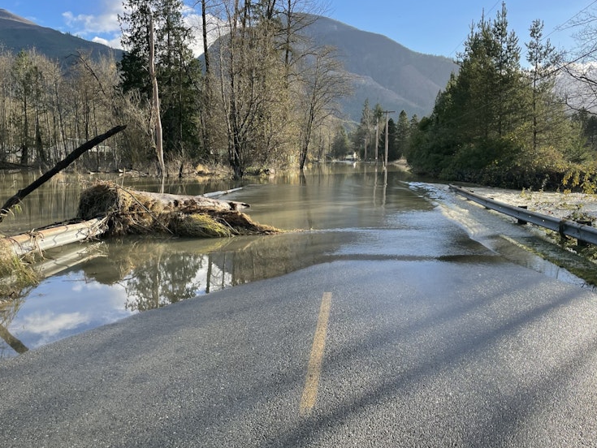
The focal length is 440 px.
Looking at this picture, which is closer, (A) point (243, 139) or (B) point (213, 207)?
(B) point (213, 207)

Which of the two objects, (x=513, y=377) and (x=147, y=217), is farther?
(x=147, y=217)

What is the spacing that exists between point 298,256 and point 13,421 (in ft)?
19.2

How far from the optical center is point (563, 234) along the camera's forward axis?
9.77 meters

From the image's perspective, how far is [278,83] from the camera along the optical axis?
119 ft

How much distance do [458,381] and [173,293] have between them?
4.28m

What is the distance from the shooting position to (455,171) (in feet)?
121

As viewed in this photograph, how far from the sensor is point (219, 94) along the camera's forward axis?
3543cm

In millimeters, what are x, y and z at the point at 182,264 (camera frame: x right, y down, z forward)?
(-2152, 756, 8308)

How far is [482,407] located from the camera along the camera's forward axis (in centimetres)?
326

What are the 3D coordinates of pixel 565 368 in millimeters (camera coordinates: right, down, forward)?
(2365, 1274, 3896)

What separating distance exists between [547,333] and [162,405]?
3.88 metres

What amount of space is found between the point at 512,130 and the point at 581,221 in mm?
27095

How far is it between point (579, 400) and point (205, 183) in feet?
95.3

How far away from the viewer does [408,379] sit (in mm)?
3706

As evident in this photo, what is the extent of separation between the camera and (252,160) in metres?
38.8

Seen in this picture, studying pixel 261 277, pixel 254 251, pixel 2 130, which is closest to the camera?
pixel 261 277

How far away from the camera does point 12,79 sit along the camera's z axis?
56.7 meters

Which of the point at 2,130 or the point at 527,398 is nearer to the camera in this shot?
the point at 527,398

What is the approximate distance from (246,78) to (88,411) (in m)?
33.3

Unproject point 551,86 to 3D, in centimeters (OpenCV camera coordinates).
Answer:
(1684, -915, 2872)

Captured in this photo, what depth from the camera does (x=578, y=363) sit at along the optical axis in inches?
157

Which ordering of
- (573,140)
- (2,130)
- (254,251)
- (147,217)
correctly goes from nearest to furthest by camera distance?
(254,251) → (147,217) → (573,140) → (2,130)
